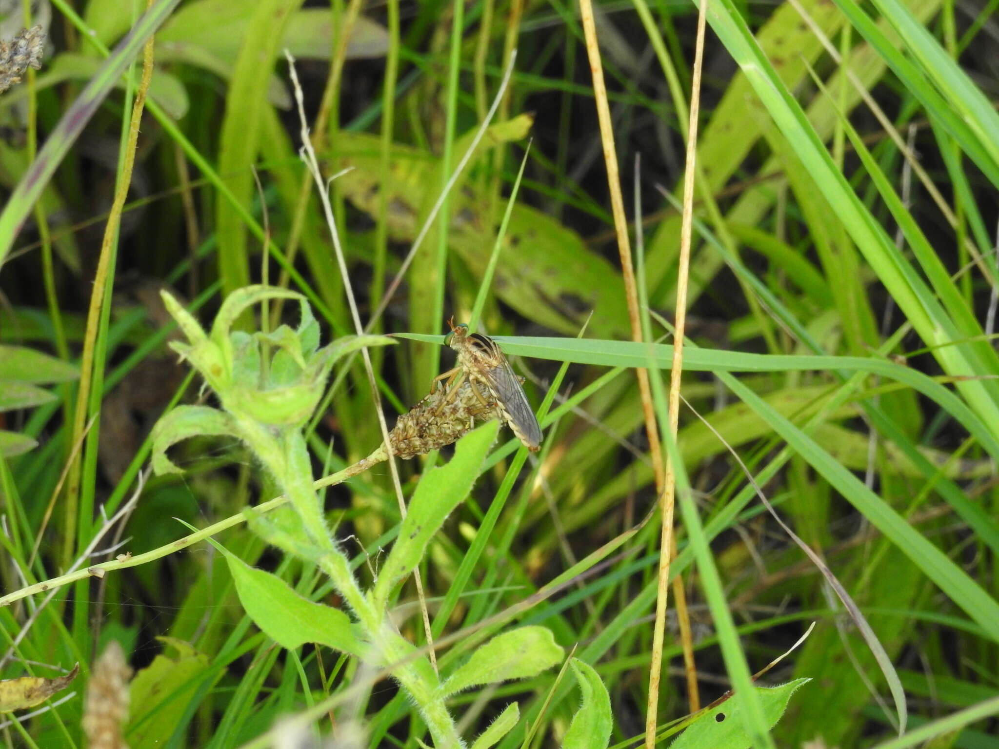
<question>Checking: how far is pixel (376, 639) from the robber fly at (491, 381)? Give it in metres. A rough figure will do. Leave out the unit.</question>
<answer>0.03</answer>
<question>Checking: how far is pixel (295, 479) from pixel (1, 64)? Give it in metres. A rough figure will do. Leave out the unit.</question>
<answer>0.05</answer>
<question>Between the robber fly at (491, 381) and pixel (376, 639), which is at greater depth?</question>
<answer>robber fly at (491, 381)</answer>
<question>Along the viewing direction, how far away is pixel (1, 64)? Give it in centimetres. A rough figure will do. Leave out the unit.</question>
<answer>13</answer>
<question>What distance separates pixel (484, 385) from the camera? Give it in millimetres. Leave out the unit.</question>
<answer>139</answer>
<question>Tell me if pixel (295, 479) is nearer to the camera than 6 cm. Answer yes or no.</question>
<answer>no</answer>
